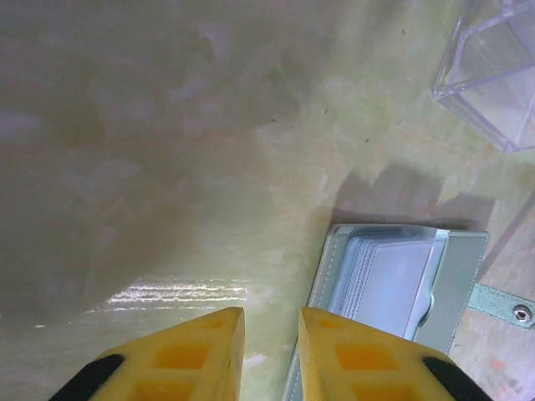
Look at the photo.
Relative to the snap, is steering to the right a move toward or away from it?
Answer: Toward
Would cropping away the right half of this picture keep the snap in view?
Answer: No
